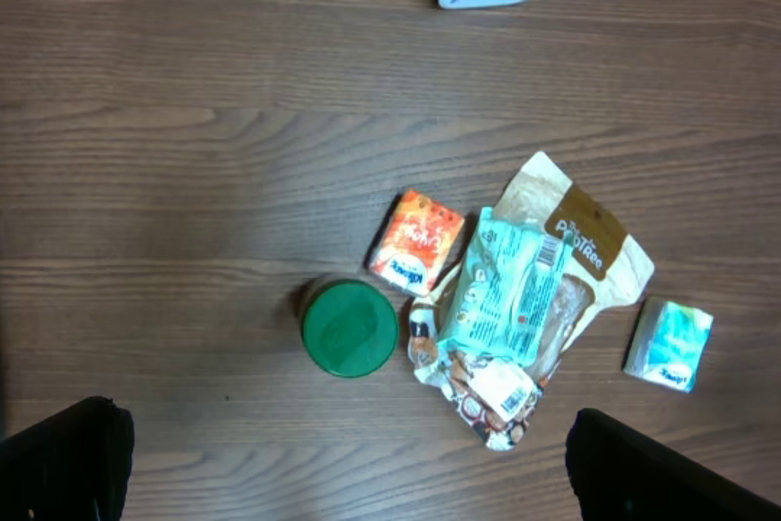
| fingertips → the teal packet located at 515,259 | 311 millimeters |
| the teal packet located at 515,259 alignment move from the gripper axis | 135 millimeters to the right, 90 millimeters down |
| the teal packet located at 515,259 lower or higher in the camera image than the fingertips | higher |
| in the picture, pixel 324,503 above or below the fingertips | below |
